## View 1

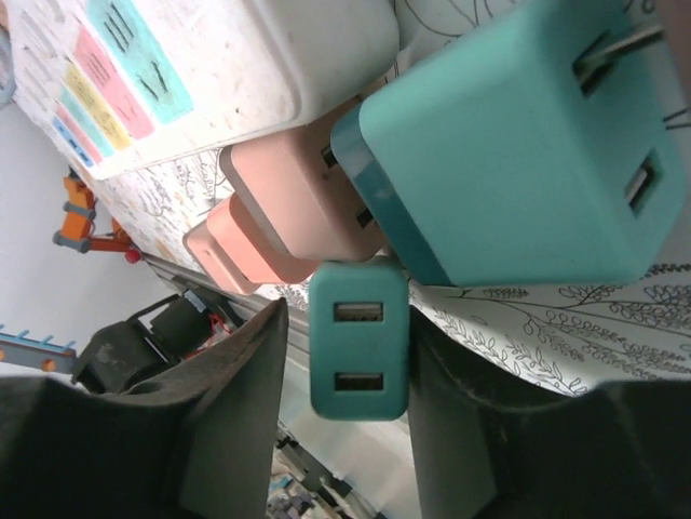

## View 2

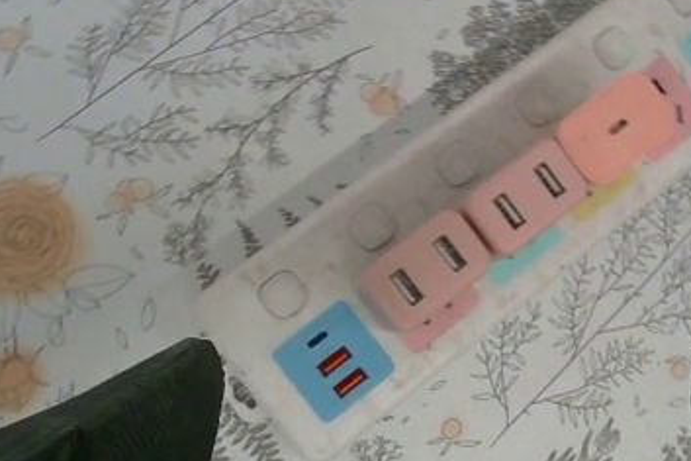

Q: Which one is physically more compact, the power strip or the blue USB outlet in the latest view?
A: The blue USB outlet.
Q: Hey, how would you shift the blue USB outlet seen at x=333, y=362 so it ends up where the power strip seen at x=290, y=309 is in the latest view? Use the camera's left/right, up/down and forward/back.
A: Left by 16 millimetres, up by 20 millimetres, back by 2 millimetres.
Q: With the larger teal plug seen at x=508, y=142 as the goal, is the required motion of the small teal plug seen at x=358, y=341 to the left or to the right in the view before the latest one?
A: Right.
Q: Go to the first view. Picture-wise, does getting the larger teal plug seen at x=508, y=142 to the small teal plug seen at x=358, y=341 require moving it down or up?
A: Down.
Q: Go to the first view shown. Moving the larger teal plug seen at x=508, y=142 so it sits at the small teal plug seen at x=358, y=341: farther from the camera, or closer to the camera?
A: Farther.
